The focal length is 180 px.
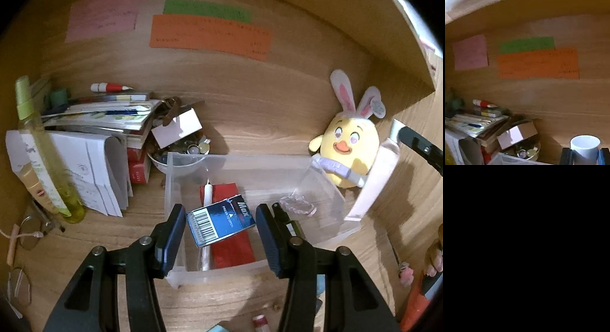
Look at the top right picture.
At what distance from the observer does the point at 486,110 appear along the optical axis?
478mm

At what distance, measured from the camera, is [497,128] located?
0.43 metres

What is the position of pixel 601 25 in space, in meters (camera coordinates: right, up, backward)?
(0.132, 0.112, -0.309)

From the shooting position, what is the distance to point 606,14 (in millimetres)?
300

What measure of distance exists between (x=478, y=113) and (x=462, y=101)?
0.439 ft

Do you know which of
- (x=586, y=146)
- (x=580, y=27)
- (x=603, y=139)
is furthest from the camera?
(x=603, y=139)

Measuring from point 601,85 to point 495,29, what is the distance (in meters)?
0.28

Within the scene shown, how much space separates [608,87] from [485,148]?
0.31m

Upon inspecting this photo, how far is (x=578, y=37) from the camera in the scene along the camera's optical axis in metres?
0.34

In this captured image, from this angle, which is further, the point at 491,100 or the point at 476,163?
the point at 491,100

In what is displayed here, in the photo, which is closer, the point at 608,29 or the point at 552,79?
the point at 608,29

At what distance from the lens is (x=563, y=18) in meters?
0.34

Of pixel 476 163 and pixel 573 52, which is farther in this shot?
pixel 476 163

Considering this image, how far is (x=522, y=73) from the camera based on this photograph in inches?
16.86

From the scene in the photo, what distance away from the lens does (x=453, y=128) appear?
1.364 feet

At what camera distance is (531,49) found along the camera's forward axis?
400 mm

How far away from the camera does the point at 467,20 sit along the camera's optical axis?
8.86 inches

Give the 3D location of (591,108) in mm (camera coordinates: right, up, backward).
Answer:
(135, -55, -362)

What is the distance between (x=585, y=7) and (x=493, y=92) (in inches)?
12.91

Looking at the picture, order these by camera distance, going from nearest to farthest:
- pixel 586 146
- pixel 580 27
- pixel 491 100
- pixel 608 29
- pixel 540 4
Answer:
pixel 586 146 → pixel 540 4 → pixel 608 29 → pixel 580 27 → pixel 491 100

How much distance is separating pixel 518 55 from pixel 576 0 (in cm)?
24.4

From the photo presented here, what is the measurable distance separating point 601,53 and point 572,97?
11.4 cm

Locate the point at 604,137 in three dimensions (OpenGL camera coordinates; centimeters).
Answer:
(16.9, -12.3, -36.2)
